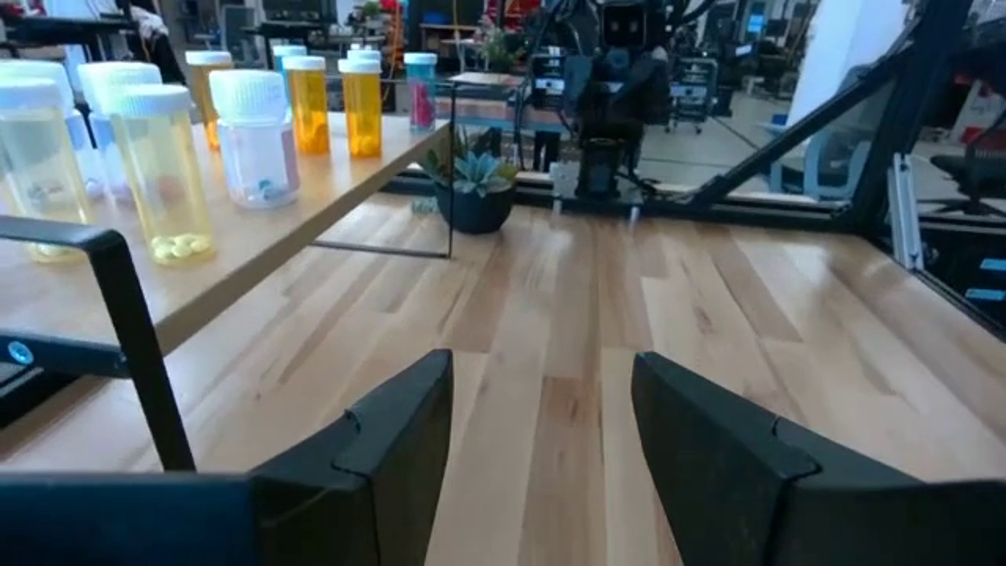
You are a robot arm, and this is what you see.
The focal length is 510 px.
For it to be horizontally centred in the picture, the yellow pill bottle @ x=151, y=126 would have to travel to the right.
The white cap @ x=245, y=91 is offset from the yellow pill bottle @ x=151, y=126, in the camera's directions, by 0.00 m to the right, 0.03 m up and 0.06 m forward.
